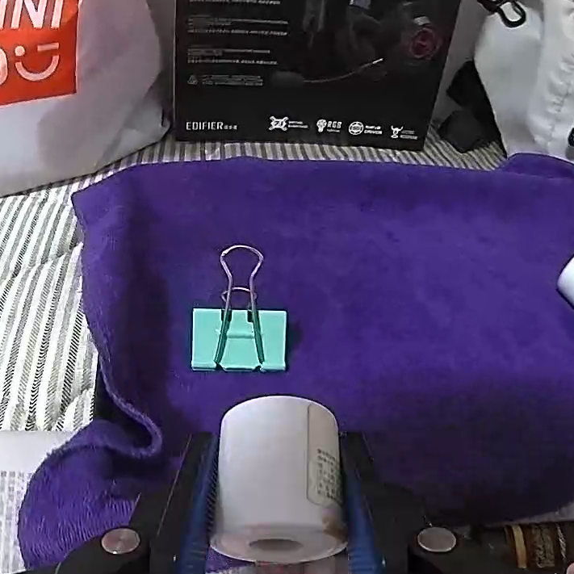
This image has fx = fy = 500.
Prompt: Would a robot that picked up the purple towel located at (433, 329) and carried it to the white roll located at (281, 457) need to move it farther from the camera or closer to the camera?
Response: closer

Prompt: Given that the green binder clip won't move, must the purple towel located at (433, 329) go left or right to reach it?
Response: left

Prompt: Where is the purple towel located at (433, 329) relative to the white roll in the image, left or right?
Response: right

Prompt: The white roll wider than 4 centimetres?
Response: no

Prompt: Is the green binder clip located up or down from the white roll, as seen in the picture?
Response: up

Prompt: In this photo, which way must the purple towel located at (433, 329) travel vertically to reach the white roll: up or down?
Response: down

